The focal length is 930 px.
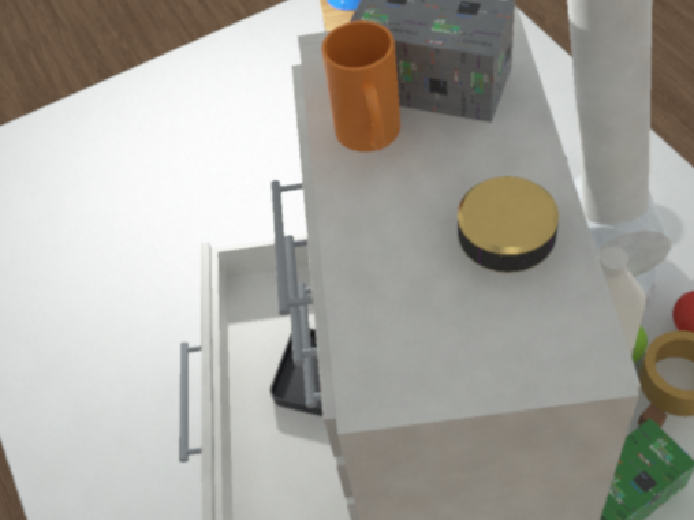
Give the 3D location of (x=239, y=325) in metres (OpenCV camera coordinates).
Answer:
(-0.144, 0.088, 1.249)

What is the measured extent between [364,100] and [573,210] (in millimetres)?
211

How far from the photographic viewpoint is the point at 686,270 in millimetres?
1362

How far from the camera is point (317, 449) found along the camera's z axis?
1.133 m

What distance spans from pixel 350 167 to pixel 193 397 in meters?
0.560

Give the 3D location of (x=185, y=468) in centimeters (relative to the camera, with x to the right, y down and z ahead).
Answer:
(-21.9, 28.2, 125.9)

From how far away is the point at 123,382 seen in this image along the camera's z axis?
134.7cm

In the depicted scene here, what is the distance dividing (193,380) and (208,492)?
0.321 metres

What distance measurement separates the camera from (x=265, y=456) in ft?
3.722

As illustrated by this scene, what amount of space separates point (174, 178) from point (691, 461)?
915 millimetres

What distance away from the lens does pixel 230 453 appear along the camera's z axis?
1135mm

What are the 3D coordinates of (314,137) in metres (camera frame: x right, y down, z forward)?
(-0.032, -0.121, 0.921)

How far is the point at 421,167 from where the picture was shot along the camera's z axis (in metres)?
0.884

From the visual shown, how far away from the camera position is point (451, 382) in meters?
0.748

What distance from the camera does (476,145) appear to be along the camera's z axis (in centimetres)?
89.3

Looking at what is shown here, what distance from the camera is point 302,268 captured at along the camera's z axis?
1.294 m
